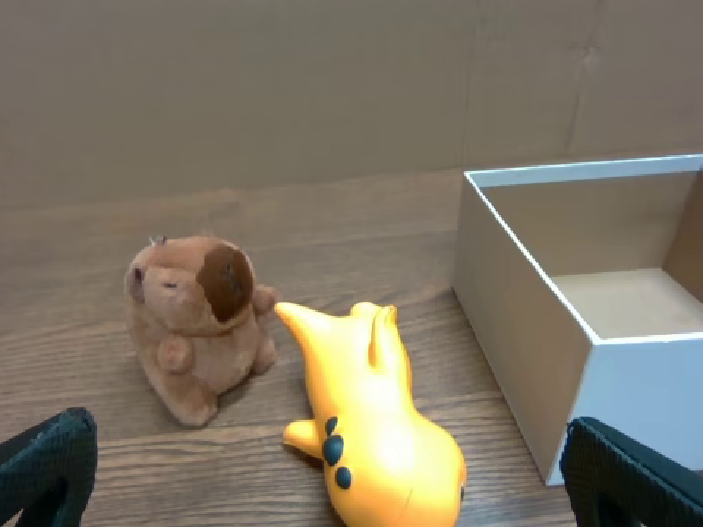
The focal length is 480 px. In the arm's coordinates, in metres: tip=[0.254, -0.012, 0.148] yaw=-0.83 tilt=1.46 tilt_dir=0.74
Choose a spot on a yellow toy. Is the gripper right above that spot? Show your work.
Yellow toy: pixel (393, 456)
Going straight down, the gripper lands: below the picture
Offset right in the picture ~ 0.021 m
Offset up in the picture ~ 0.063 m
Picture right, in the arm's axes = (cos(yaw), sin(yaw)) = (cos(-0.83), sin(-0.83)) = (0.675, -0.738)
Picture up, in the arm's axes = (-sin(yaw), cos(yaw)) = (0.738, 0.675)
Move = offset right * picture right + offset up * picture up = 0.021 * (0.675, -0.738) + 0.063 * (0.738, 0.675) = (0.061, 0.027) m
Goal = tip + move = (0.254, -0.012) + (0.061, 0.027) = (0.315, 0.015) m
Distance to move = sqrt(0.061**2 + 0.027**2) = 0.067 m
Lined up (within 0.02 m)? 0.067 >= 0.02, so no
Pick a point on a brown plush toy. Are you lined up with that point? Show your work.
Brown plush toy: pixel (201, 305)
Going straight down, the gripper lands: below the picture
Offset right in the picture ~ -0.074 m
Offset up in the picture ~ 0.144 m
Picture right, in the arm's axes = (cos(yaw), sin(yaw)) = (cos(-0.83), sin(-0.83)) = (0.675, -0.738)
Picture up, in the arm's axes = (-sin(yaw), cos(yaw)) = (0.738, 0.675)
Move = offset right * picture right + offset up * picture up = -0.074 * (0.675, -0.738) + 0.144 * (0.738, 0.675) = (0.056, 0.152) m
Goal = tip + move = (0.254, -0.012) + (0.056, 0.152) = (0.310, 0.140) m
Distance to move = sqrt(0.056**2 + 0.152**2) = 0.162 m
Lined up (within 0.02 m)? 0.162 >= 0.02, so no
